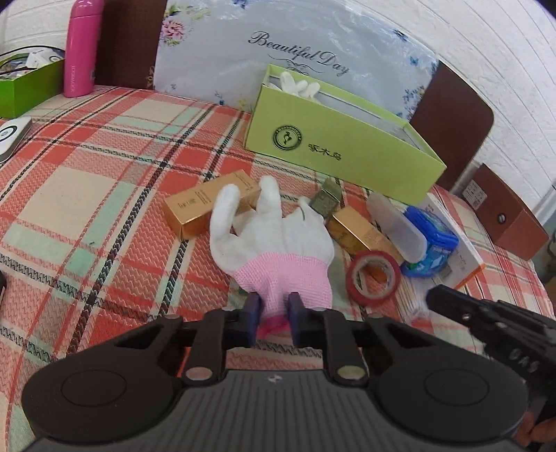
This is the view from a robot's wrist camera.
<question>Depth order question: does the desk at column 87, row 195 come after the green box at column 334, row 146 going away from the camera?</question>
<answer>no</answer>
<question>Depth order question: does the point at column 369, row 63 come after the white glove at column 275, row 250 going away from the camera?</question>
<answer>yes</answer>
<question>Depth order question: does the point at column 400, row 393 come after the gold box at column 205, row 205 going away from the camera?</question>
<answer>no</answer>
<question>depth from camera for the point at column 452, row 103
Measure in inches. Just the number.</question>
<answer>14.8</answer>
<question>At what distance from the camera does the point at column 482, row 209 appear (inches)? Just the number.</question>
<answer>18.1</answer>
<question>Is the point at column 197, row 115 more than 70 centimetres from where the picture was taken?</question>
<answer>no</answer>
